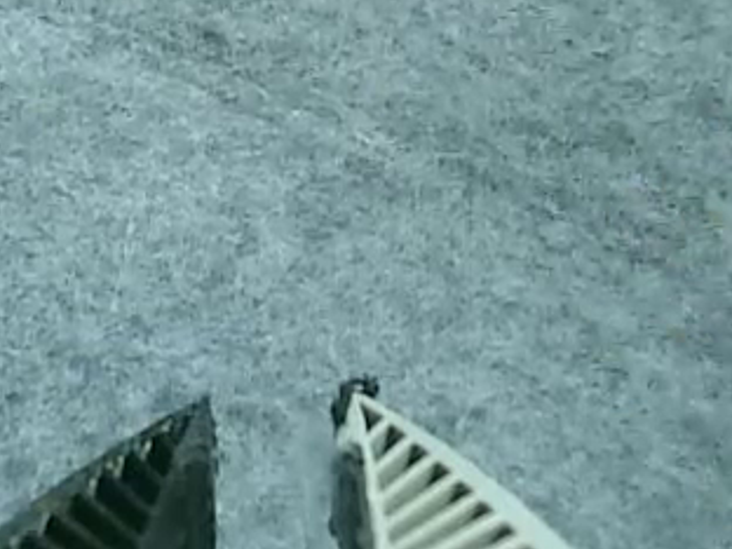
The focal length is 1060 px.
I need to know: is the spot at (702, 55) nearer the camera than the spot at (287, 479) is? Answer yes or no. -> No.
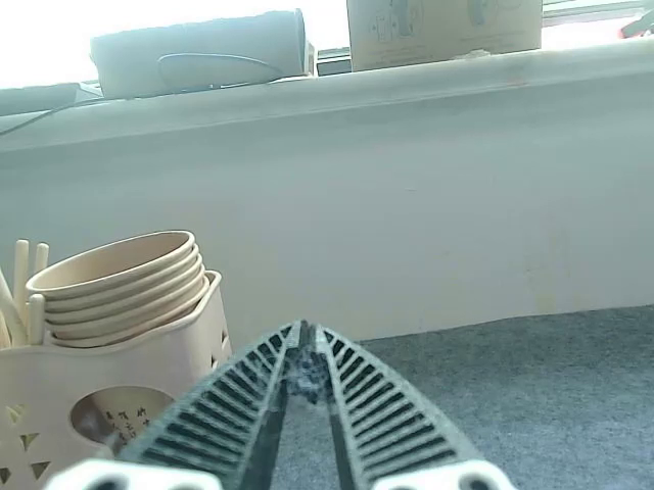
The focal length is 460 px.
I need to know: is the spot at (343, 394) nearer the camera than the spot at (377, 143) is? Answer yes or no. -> Yes.
